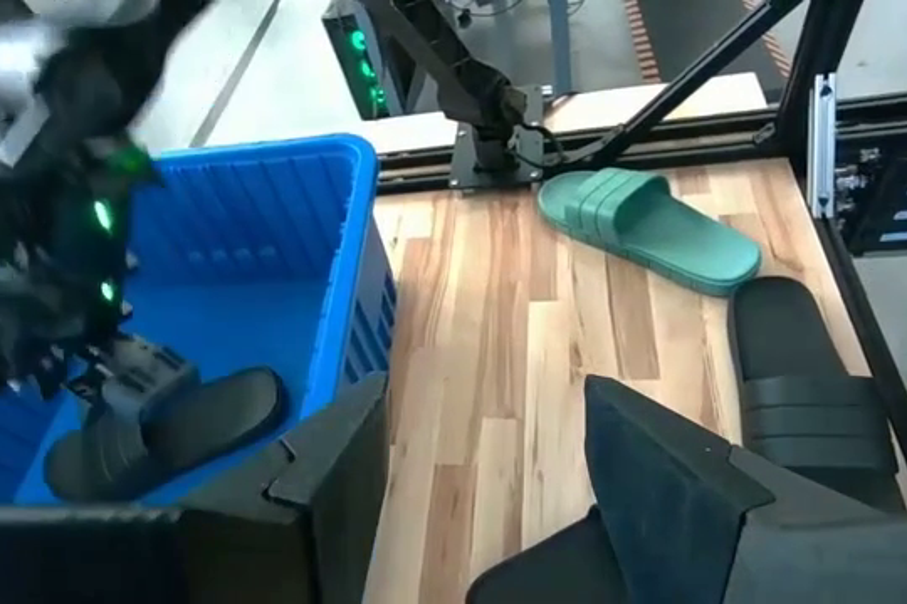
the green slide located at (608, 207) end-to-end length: 26.2 centimetres.
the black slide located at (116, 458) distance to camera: 53.1 centimetres.
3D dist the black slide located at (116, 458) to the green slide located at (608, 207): 57.5 centimetres.
